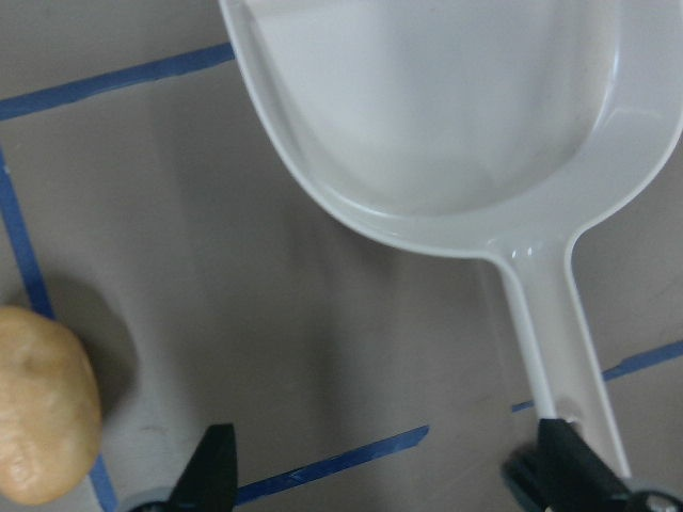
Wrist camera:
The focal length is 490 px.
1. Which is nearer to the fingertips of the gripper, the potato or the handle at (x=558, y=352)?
the handle
